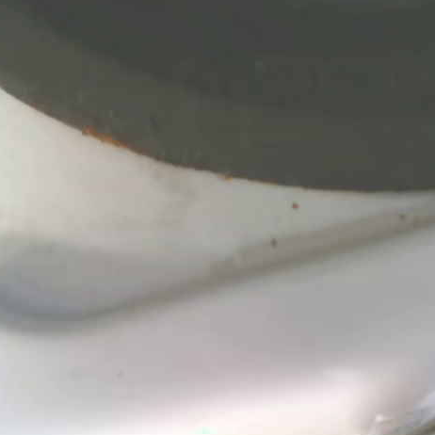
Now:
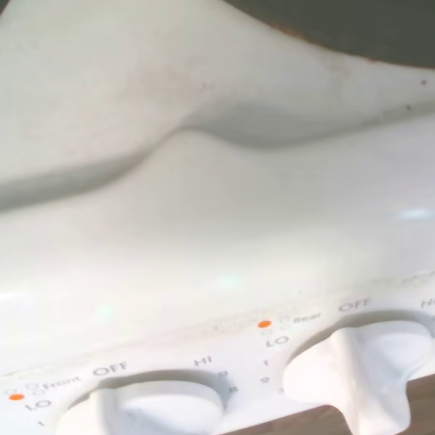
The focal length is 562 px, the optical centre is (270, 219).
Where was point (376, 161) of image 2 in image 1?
[216, 341]
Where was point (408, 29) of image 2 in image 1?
[271, 137]
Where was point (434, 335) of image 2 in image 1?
out of view
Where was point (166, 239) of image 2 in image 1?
out of view
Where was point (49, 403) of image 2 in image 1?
out of view
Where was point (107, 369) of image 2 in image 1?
out of view
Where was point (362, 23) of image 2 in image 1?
[208, 128]
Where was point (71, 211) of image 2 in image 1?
out of view
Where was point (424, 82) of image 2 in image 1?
[295, 205]
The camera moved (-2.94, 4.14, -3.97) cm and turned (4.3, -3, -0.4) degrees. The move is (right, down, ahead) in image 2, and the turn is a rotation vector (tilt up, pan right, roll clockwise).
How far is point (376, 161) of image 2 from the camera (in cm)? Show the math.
Same point in image 1: (216, 341)
Lens distortion: small
Corrected for the turn = (216, 341) rotated by (-4.3, 3, 0.4) degrees = (244, 385)
Shift in y = 385 - 161 = 224 px
Pixels from centre = 385 - 219 = 166 px
Depth = (focal length × move down - pixels from centre × move ahead) / shift = (562 × 4.14 - 166 × (-3.97)) / 224 = (2326.68 - (-659.02)) / 224 = 2985.7 / 224 = 13.3 cm
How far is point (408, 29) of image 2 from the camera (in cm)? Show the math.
Same point in image 1: (271, 137)
Lens distortion: small
Corrected for the turn = (271, 137) rotated by (-4.3, 3, 0.4) degrees = (301, 180)
Shift in y = 180 - 29 = 151 px
Pixels from centre = 180 - 219 = -39 px
Depth = (focal length × move down - pixels from centre × move ahead) / shift = (562 × 4.14 - (-39) × (-3.97)) / 151 = (2326.68 - 154.83) / 151 = 2171.85 / 151 = 14.4 cm
